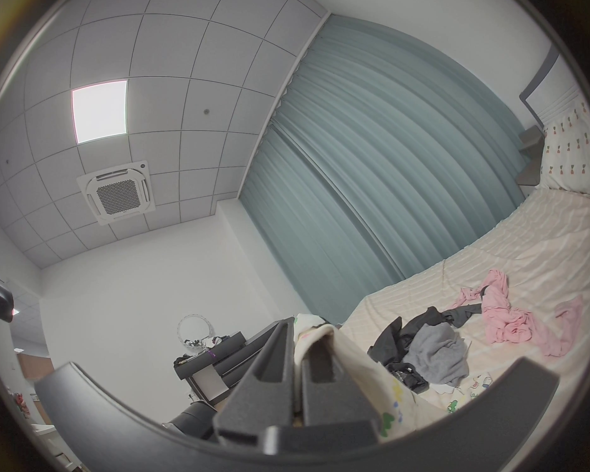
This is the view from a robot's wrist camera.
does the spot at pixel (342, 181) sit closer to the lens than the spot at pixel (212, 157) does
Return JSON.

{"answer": true}

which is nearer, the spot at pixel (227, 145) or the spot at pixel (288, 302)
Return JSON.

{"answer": "spot at pixel (227, 145)"}

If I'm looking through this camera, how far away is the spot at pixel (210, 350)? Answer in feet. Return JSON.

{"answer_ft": 5.3}

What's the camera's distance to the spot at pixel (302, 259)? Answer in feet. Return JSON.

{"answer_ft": 7.7}

